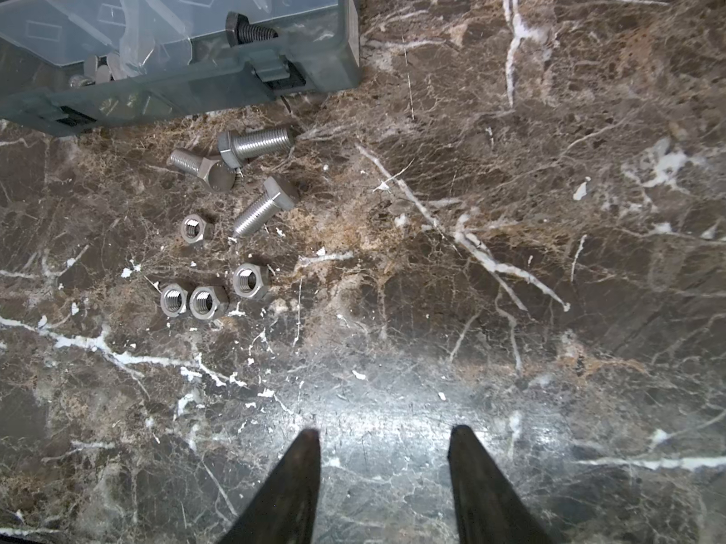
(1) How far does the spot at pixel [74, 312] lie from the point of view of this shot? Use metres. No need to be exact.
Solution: It's roughly 0.29 m from the lens.
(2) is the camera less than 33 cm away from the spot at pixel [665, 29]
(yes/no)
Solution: Yes.
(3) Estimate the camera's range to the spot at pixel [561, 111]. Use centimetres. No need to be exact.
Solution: 18 cm from the camera.
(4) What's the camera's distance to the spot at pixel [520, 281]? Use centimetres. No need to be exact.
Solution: 19 cm, roughly.
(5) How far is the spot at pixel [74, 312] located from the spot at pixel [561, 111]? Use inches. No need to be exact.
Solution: About 16 in, straight-line.
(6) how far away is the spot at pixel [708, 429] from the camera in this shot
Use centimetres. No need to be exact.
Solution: 16 cm from the camera.
